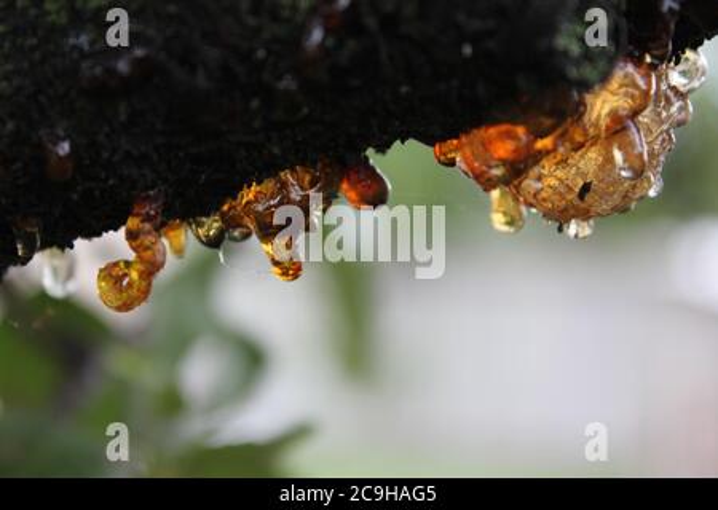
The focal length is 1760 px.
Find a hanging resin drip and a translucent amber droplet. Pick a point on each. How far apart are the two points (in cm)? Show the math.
Hanging resin drip: at (587, 147), depth ≈ 21.7 cm
Translucent amber droplet: at (144, 265), depth ≈ 22.9 cm
Difference across the image ≈ 5.8 cm
Depth difference = 22.9 - 21.7 = 1.2 cm
Distance = √(difference across the image² + depth difference²) = √(5.8² + 1.2²) = 5.9 cm
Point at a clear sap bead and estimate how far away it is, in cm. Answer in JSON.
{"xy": [58, 273], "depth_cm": 28.7}
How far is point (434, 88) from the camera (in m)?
0.19
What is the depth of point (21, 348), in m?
0.43
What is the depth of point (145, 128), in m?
0.20
